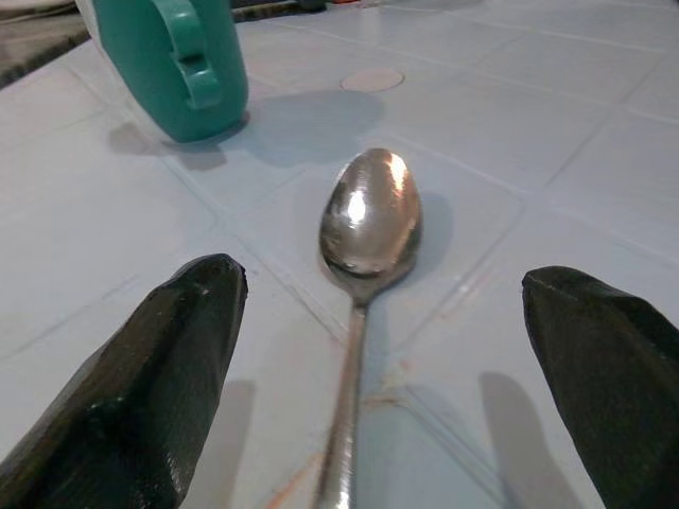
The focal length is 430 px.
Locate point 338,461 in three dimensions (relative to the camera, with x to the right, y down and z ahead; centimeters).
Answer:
(0.1, 5.8, 11.6)

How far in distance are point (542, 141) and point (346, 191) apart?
124 mm

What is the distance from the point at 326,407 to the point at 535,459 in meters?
0.06

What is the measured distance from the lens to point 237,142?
264 millimetres

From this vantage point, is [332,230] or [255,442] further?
[332,230]

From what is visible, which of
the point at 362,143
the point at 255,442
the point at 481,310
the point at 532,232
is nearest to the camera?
the point at 255,442

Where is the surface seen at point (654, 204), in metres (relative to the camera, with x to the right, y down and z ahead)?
(0.133, -0.018, 0.179)

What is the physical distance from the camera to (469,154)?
0.23 m

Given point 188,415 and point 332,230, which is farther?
point 332,230

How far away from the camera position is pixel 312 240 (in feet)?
0.61

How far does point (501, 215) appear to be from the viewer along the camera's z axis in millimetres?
184

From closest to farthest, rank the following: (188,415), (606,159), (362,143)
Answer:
(188,415)
(606,159)
(362,143)

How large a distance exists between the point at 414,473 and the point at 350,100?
24.4 cm

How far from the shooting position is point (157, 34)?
0.21m

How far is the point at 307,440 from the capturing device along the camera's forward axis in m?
0.12

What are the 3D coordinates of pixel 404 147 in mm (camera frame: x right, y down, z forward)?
(37, -55, 236)

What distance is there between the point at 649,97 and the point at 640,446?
260 millimetres

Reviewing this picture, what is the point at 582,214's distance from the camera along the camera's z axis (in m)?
0.18

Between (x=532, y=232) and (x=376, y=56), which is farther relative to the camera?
(x=376, y=56)

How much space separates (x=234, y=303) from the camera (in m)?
0.10

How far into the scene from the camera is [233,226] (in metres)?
0.20

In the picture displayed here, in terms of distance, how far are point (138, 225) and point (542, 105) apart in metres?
0.24
